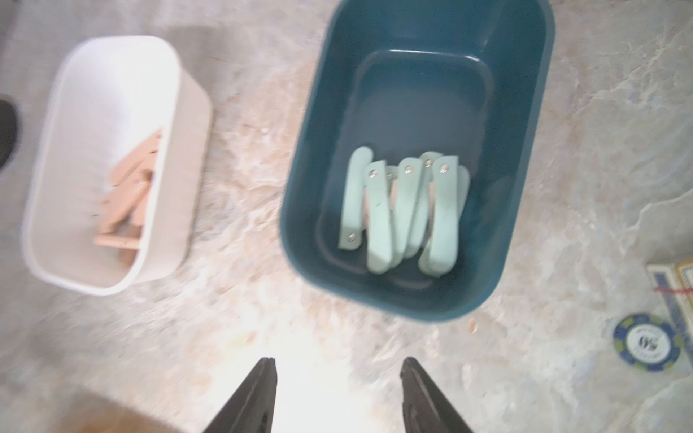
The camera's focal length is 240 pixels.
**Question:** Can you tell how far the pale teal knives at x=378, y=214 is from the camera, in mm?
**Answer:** 228 mm

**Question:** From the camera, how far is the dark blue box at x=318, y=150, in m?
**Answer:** 0.238 m

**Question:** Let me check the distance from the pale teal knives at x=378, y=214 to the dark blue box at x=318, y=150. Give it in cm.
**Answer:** 8.3 cm

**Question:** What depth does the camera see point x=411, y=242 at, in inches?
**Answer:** 8.9 in

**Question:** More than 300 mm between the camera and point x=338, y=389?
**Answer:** no

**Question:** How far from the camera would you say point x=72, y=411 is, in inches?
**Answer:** 12.3 in

